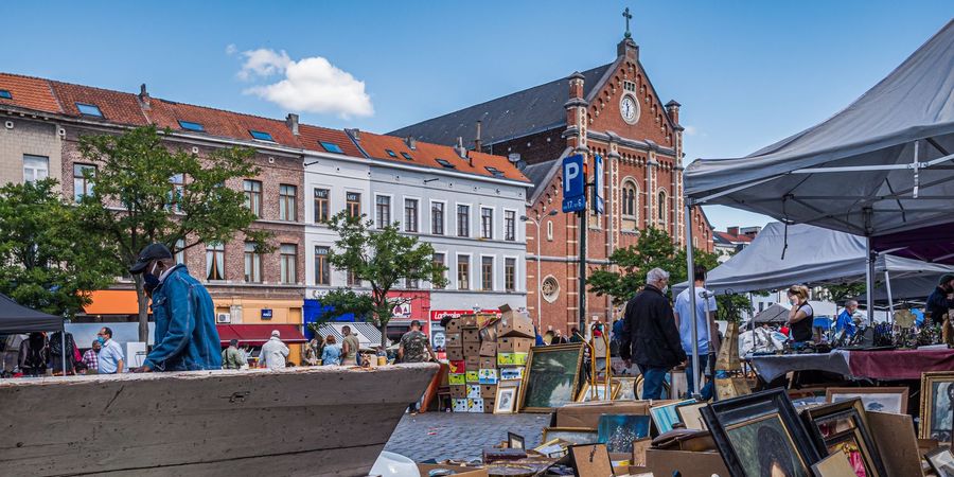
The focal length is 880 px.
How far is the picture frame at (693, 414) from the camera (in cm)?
636.7
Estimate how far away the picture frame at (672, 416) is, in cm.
669.9
